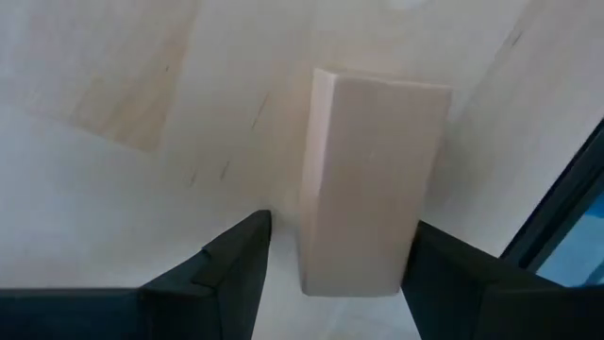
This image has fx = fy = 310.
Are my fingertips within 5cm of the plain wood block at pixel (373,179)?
yes
